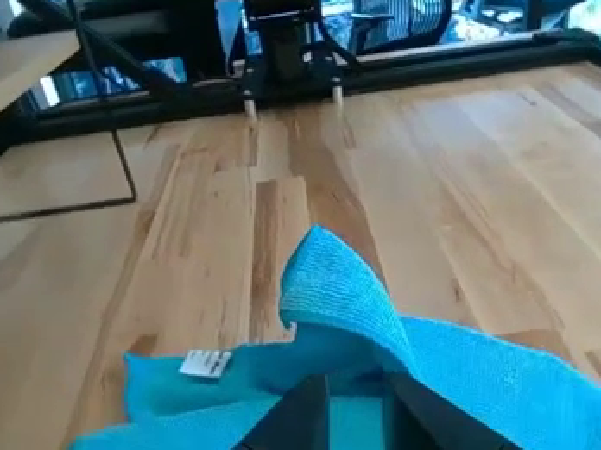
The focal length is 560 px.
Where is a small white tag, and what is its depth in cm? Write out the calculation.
Position in the image: (206, 361)
Opposite edges: (182, 364), (225, 364)
Size in the image = 225 - 182 = 43 px
Physical size: about 2.3 cm
Depth = focal length * physical size / size in the image = 560 * 2.3 / 43 = 30.0 cm
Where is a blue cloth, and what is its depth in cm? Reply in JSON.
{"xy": [522, 392], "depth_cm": 23.5}
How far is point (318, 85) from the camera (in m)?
0.672
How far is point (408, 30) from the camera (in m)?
2.728
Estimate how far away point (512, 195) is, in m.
0.432
